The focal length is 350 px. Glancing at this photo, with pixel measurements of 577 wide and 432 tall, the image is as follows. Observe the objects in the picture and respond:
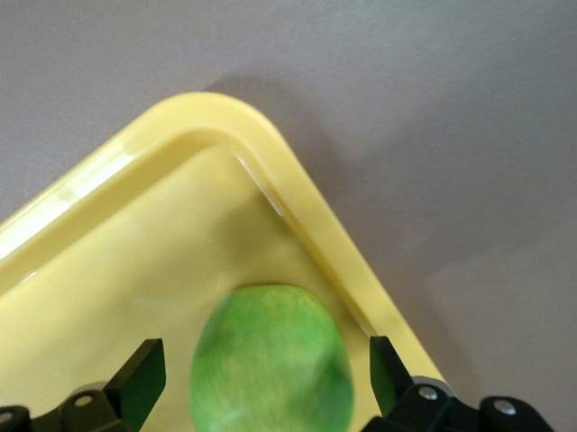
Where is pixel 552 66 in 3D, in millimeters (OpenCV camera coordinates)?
(123, -71, 162)

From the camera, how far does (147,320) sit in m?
0.197

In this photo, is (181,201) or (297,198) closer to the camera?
(297,198)

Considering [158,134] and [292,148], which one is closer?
[158,134]

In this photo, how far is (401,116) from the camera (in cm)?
16.8

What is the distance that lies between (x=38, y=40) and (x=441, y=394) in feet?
0.689

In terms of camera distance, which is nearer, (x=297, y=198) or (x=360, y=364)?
(x=297, y=198)

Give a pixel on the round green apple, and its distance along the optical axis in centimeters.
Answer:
(270, 360), 13.8 centimeters

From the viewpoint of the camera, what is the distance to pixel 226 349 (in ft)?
0.476

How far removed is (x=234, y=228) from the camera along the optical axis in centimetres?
17.9

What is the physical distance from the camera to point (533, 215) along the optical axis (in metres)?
0.187

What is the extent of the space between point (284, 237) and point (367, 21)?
0.108 metres

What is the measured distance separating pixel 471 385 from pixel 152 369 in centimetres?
20.2

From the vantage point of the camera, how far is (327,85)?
163 millimetres

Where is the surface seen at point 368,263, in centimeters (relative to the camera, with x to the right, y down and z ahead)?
(4.3, 2.6, 19.4)

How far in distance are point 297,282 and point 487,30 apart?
15.1 centimetres

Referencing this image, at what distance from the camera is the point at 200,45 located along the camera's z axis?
0.510ft

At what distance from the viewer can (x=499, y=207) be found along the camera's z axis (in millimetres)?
185
